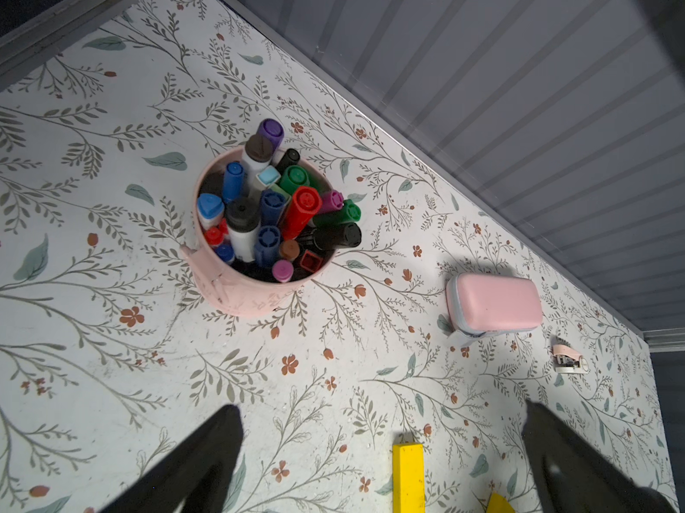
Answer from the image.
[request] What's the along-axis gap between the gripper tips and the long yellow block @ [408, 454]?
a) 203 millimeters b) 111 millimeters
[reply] b) 111 millimeters
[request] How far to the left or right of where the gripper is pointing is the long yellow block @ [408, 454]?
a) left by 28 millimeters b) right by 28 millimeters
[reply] b) right by 28 millimeters
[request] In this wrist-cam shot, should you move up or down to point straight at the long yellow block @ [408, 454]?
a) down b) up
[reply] a) down
